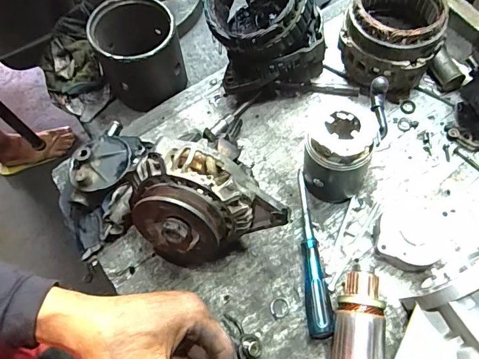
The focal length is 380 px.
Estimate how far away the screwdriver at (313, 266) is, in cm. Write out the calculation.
Edges: (299, 171), (323, 339)
Physical span parallel to the image plane ≈ 19.9 cm
Span in pixels = √((323 − 299)² + (339 − 171)²) = 170 px
Depth = focal length × physical span ÷ span in pixels = 380 × 19.9 ÷ 170 = 44.5 cm
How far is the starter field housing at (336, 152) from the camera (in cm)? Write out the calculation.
Edges: (340, 104), (340, 203)
Physical span parallel to the image plane ≈ 11.8 cm
Span in pixels = 203 − 104 = 99 px
Depth = focal length × physical span ÷ span in pixels = 380 × 11.8 ÷ 99 = 45.3 cm
